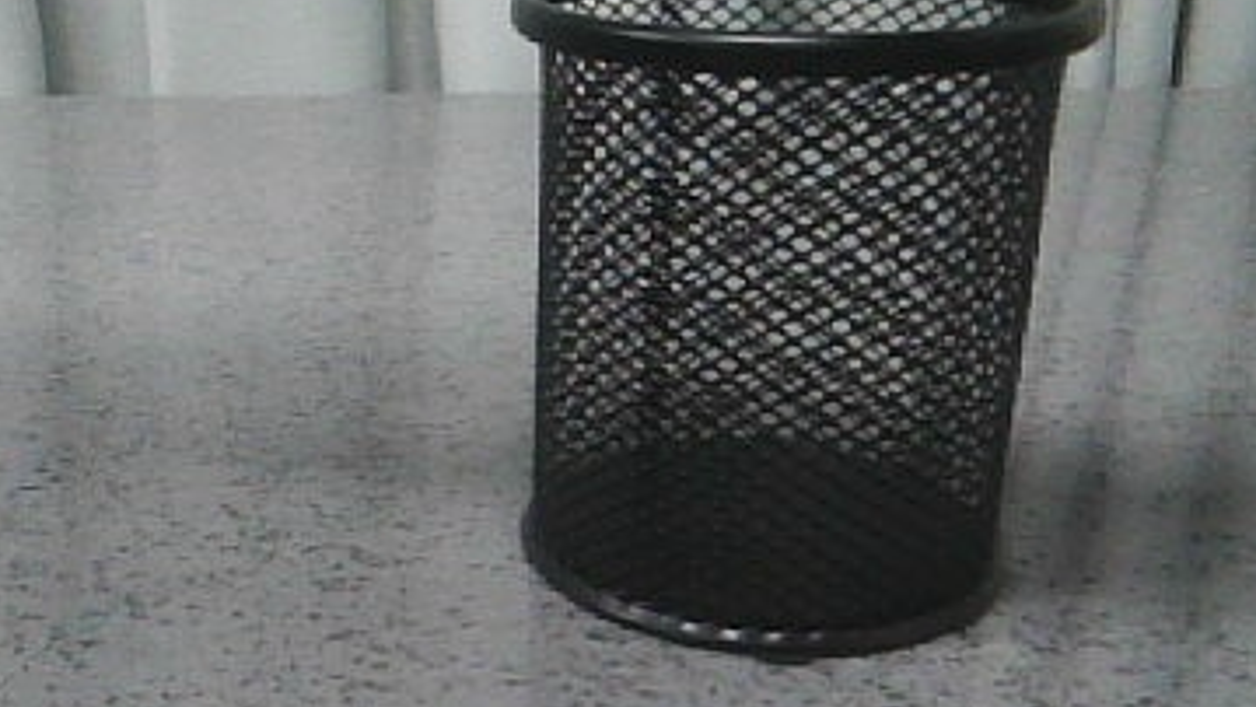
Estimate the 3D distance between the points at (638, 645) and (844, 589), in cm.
3.3
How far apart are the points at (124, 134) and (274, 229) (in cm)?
8.2
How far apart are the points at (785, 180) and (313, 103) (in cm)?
45.6
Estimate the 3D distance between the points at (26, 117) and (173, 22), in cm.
7.0
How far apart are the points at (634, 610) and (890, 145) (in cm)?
8.2
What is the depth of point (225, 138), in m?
0.680
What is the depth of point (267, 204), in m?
0.689
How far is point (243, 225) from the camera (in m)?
0.691
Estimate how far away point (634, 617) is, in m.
0.276
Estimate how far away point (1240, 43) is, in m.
0.689
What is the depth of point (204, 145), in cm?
68.0
